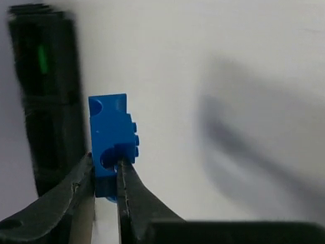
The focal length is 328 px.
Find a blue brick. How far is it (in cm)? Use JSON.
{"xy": [112, 142], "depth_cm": 14.2}
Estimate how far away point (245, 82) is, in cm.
12.6
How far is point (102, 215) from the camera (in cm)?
48.0
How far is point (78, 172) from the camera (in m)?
0.12
